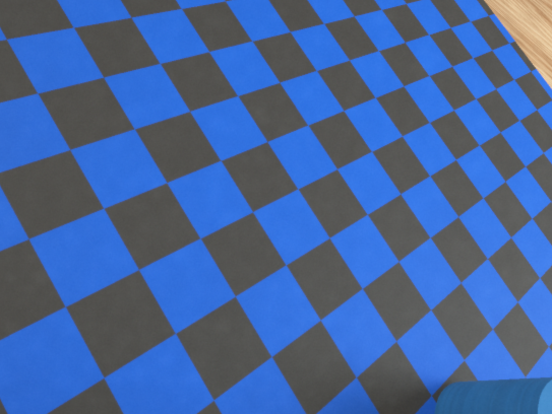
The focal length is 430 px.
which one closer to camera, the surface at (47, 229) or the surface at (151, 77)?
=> the surface at (47, 229)
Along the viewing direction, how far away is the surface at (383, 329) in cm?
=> 13.6 cm
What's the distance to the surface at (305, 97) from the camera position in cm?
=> 16.3 cm
